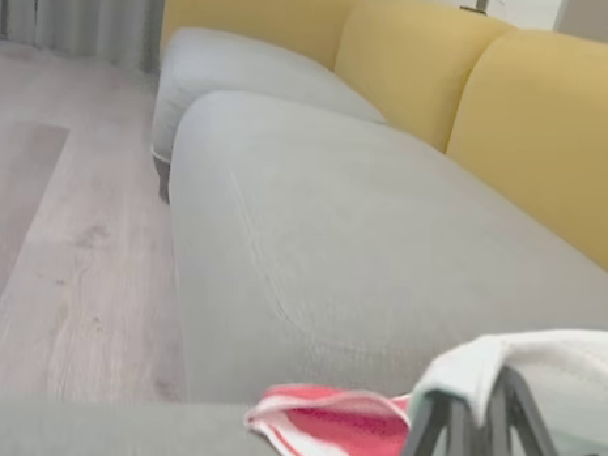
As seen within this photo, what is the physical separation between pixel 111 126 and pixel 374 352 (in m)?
2.011

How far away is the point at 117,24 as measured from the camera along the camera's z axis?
11.351ft

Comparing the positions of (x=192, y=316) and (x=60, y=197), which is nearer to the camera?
(x=192, y=316)

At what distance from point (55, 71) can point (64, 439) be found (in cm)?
289.0

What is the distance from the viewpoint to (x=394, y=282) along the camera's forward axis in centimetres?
62.5

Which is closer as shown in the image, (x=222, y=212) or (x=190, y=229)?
(x=222, y=212)

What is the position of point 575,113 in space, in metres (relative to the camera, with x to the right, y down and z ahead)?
(0.492, -0.220, 1.140)

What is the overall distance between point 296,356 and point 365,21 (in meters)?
2.063

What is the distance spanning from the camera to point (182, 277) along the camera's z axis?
0.974 meters

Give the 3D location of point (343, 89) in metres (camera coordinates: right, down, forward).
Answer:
(0.130, -0.423, 2.094)

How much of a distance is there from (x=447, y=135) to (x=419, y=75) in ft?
0.814

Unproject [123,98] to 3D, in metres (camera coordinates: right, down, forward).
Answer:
(-0.664, -0.482, 2.811)

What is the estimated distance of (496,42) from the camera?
5.076 ft

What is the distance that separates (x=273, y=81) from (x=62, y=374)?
3.480 feet

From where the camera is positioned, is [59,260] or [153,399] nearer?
[153,399]

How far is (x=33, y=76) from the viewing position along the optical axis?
2.786 metres

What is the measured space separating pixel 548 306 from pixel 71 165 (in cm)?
152.1

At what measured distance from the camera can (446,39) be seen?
5.670ft

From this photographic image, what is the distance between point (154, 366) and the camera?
1056 millimetres

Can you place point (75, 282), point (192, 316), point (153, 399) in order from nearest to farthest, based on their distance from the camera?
point (192, 316) < point (153, 399) < point (75, 282)

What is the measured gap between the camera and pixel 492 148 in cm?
140.4

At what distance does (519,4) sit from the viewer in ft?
6.595

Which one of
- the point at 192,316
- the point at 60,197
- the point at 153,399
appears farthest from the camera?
the point at 60,197
